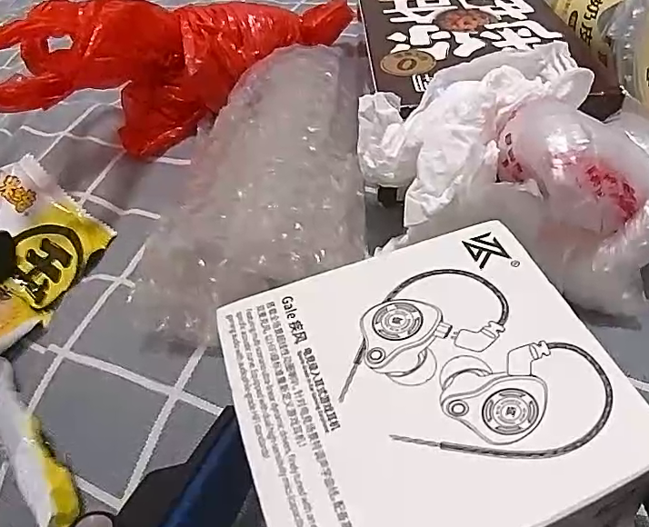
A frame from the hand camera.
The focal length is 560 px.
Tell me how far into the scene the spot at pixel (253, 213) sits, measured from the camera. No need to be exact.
6 inches
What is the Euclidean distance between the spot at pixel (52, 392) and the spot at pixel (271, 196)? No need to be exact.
4 inches
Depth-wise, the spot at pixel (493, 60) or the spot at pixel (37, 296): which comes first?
the spot at pixel (493, 60)
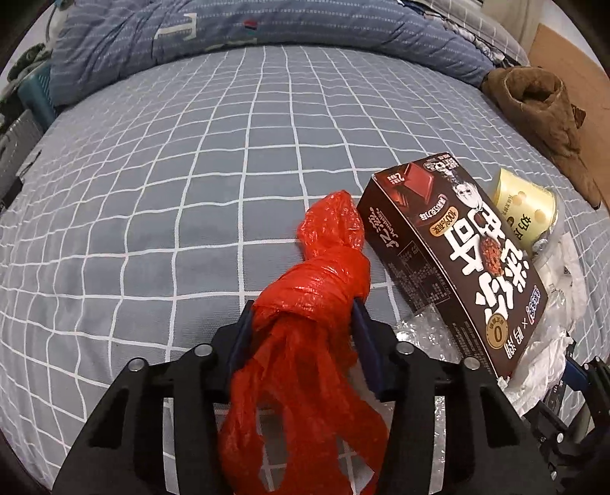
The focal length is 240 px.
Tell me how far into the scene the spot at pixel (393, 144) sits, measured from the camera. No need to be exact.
9 inches
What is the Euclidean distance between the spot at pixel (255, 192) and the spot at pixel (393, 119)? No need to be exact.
9 inches
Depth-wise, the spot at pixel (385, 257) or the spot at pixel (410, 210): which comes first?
the spot at pixel (410, 210)
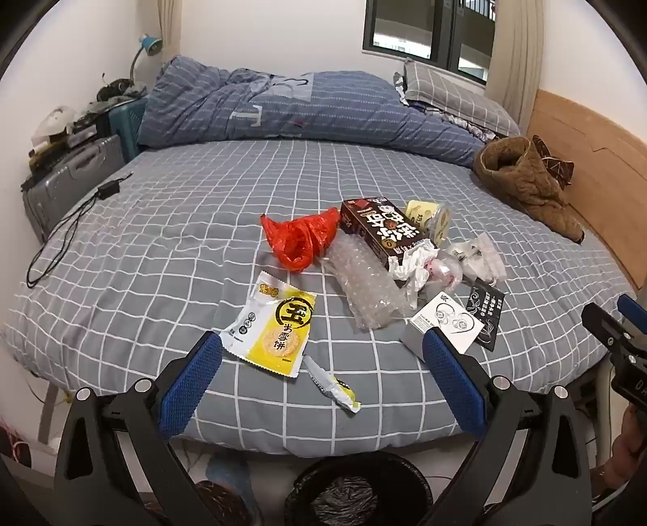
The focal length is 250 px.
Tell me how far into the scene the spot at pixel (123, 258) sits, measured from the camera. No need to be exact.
12 inches
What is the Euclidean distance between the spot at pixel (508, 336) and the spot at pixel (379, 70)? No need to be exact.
52 inches
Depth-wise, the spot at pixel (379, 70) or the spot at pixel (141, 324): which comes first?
the spot at pixel (141, 324)
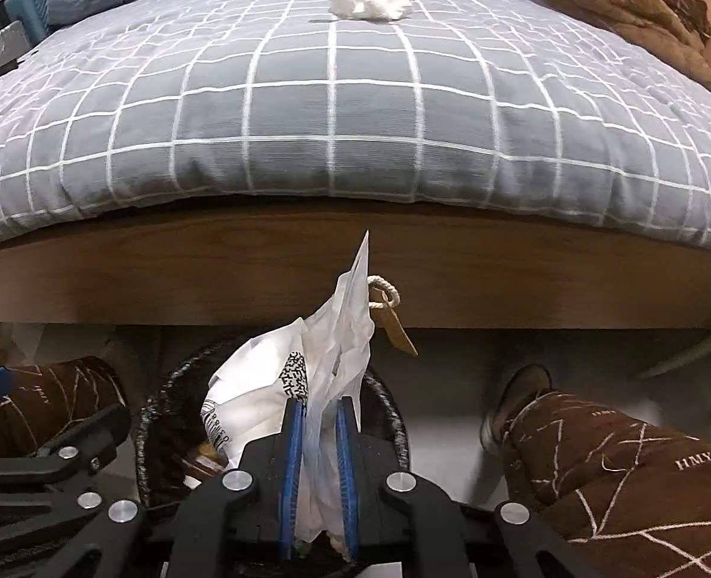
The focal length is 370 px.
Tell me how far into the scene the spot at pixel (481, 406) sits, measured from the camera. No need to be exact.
23 inches
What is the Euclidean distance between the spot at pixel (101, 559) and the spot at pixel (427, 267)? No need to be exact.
11 inches
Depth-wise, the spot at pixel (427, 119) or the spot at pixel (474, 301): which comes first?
the spot at pixel (427, 119)
